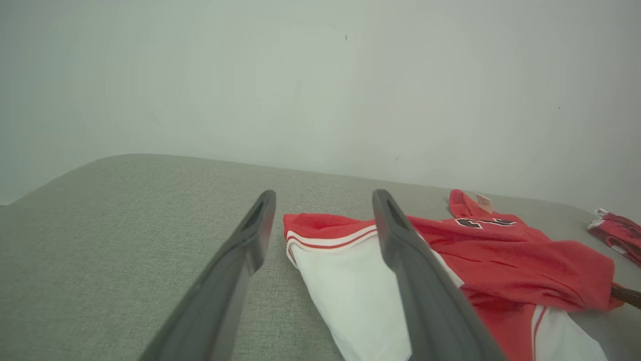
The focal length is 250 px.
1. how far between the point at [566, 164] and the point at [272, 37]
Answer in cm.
Approximately 86.5 cm
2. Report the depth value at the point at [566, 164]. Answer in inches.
Approximately 26.1 in
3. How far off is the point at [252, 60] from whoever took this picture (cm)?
Approximately 50.9 cm
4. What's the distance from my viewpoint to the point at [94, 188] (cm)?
Approximately 31.3 cm
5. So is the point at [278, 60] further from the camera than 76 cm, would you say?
No
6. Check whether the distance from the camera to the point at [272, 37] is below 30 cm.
No
